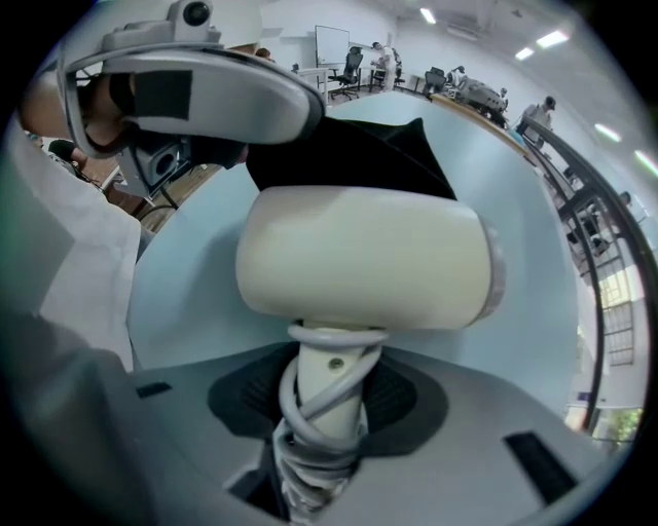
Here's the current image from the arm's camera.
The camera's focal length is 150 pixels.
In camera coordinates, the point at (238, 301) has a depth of 5.8 in.
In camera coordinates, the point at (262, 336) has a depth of 5.3 in.
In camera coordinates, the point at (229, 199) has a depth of 7.9 in.
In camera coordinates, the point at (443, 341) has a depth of 4.9 in.
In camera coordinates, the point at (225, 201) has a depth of 7.8 in.
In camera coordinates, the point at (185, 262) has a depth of 6.5 in.
